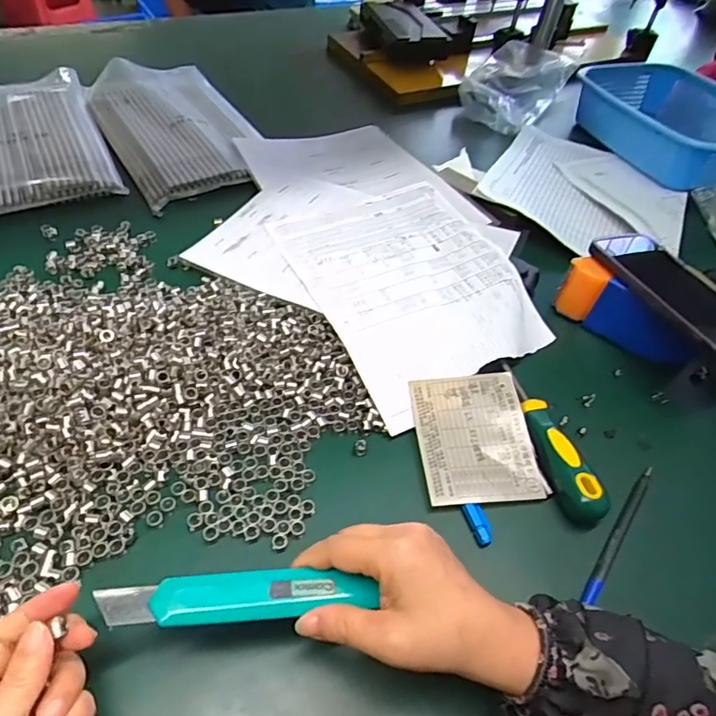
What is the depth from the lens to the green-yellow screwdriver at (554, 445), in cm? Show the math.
Edge pixels: (502, 361), (599, 522)
True size across the view: about 14.9 cm
Size in pixels = sqrt((599 - 502)^2 + (522 - 361)^2) = 188 px
Focal length: about 520 px
Depth = focal length * true size / size in pixels = 520 * 14.9 / 188 = 41.2 cm
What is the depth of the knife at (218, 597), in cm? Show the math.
Edge pixels: (97, 608), (379, 586)
True size across the view: about 15.4 cm
Size in pixels = sqrt((379 - 97)^2 + (608 - 586)^2) = 283 px
Depth = focal length * true size / size in pixels = 520 * 15.4 / 283 = 28.3 cm
